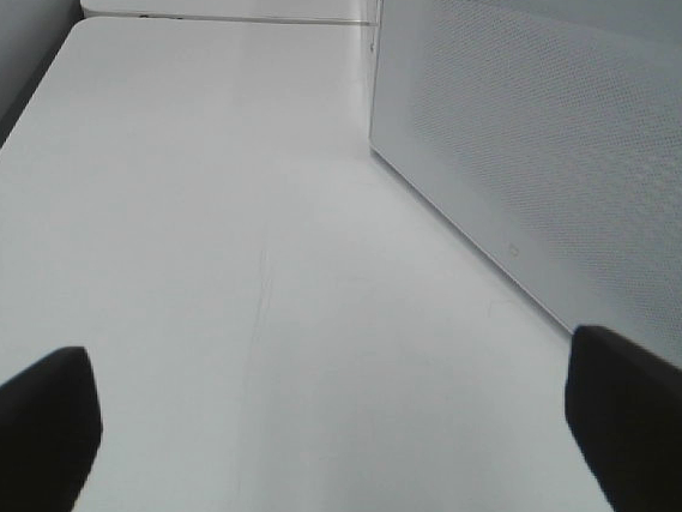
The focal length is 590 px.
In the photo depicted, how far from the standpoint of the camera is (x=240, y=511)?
13.35 inches

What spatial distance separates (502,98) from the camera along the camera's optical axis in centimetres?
37.5

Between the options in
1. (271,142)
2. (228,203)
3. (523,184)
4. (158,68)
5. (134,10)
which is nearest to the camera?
(523,184)

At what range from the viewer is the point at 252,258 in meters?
0.461

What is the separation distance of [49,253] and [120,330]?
0.330 ft

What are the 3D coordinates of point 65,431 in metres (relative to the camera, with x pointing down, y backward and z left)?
(0.031, -0.108, 0.049)

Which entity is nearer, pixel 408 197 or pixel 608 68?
pixel 608 68

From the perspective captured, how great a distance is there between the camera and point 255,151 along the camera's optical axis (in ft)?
1.784

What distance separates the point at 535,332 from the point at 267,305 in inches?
7.49

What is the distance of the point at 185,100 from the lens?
23.38 inches

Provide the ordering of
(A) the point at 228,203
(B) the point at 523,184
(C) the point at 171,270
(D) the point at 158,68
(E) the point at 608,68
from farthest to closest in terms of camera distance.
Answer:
(D) the point at 158,68 > (A) the point at 228,203 > (C) the point at 171,270 > (B) the point at 523,184 > (E) the point at 608,68

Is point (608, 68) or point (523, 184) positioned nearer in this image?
point (608, 68)

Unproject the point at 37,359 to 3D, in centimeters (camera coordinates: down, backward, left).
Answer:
(6.9, -40.1, 20.3)

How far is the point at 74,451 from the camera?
0.111 m

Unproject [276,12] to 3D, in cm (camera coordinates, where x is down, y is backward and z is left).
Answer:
(-29.6, -71.1, 7.9)

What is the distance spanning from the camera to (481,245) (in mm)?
465

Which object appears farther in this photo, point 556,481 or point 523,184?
point 523,184

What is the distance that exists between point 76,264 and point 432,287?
0.272 metres

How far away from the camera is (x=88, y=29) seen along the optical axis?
26.84 inches

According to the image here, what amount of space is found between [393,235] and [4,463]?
40.1 cm

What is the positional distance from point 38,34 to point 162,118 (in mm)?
244

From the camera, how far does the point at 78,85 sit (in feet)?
1.995

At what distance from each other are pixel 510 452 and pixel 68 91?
53.2cm
